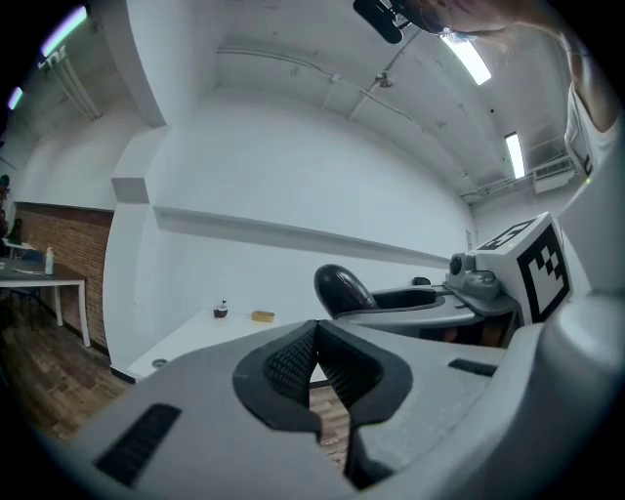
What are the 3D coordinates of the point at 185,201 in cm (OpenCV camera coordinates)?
(-97.2, -35.0, 88.3)

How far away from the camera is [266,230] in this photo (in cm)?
121.0

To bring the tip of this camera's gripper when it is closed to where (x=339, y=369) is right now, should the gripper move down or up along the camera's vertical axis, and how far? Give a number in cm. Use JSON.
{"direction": "down", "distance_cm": 2.0}

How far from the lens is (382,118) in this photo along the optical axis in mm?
1477

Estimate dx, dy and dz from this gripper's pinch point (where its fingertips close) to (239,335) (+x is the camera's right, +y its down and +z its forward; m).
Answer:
(-0.426, 0.444, 0.605)

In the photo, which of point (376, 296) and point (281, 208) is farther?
point (281, 208)

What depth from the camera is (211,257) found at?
104.2cm

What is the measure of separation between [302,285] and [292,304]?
17.9 centimetres

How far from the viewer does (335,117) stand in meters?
1.491

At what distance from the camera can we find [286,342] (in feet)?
0.225

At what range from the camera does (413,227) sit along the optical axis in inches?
64.17

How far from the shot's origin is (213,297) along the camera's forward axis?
39.65 inches

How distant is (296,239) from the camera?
128.5 centimetres

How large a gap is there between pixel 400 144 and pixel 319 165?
1.595m

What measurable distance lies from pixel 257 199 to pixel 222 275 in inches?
26.07

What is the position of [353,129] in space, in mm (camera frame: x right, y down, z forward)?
(499, -1506, 1547)

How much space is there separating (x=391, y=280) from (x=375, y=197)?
0.957 m

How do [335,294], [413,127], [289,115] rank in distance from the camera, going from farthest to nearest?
[413,127] > [289,115] > [335,294]

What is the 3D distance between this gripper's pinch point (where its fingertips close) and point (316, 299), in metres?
1.237

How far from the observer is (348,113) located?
1497 millimetres

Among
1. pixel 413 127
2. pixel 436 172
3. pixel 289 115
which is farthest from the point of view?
pixel 436 172

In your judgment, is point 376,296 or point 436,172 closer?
point 376,296

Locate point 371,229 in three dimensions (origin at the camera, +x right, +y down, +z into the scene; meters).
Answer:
(0.568, -0.185, 1.388)

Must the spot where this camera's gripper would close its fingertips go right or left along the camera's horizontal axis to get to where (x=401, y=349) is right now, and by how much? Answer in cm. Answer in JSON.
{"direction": "right", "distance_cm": 3.2}

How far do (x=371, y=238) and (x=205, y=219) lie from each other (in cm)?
149.4

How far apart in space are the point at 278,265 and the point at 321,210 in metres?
0.588

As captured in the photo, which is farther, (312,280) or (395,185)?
(395,185)
